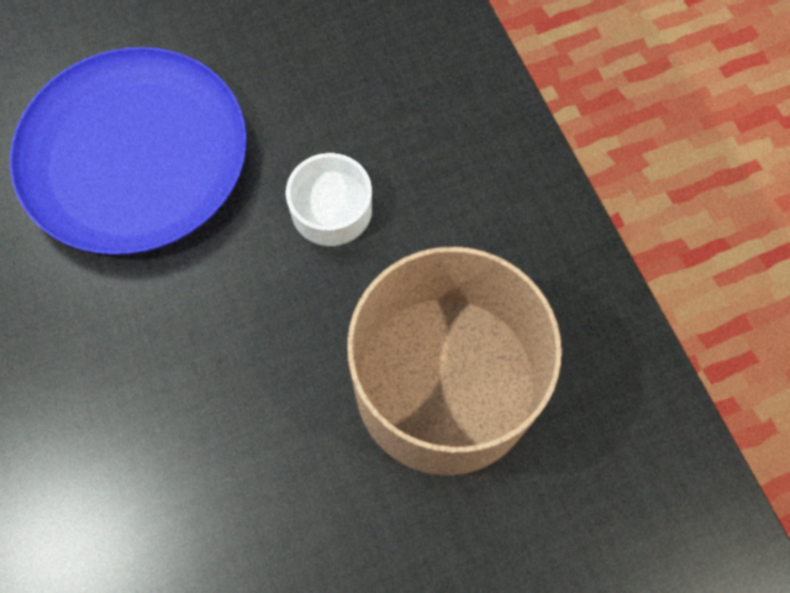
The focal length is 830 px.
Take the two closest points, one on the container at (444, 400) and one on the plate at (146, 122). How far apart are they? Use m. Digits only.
0.150
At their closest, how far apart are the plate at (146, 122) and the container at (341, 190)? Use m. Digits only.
0.041
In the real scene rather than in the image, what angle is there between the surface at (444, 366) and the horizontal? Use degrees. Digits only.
0
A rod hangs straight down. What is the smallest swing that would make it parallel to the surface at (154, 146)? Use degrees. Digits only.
90
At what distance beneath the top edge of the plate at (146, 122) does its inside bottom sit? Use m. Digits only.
0.018
